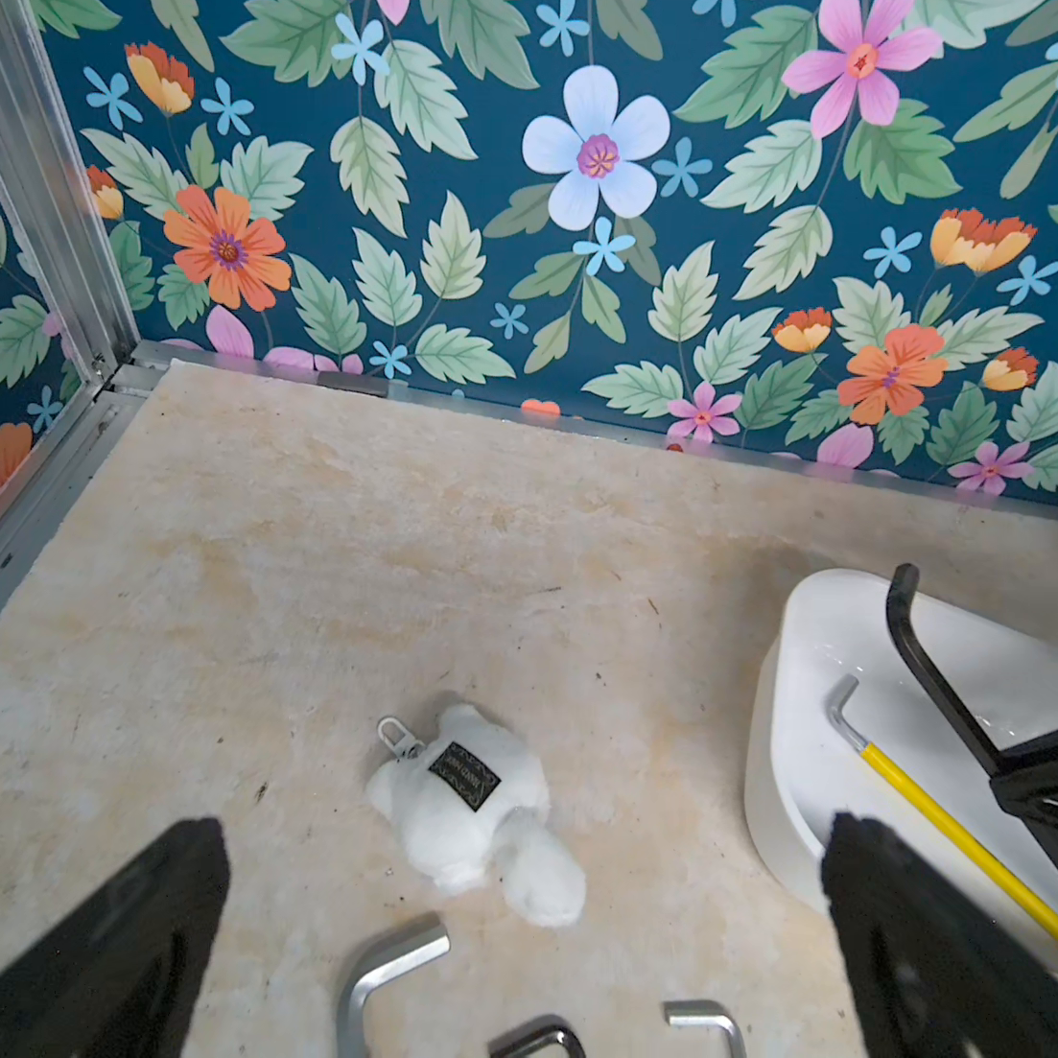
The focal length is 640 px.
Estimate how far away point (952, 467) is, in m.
0.528
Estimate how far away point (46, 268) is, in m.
0.440
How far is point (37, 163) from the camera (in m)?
0.403
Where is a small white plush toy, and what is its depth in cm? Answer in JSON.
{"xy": [462, 800], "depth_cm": 28.0}
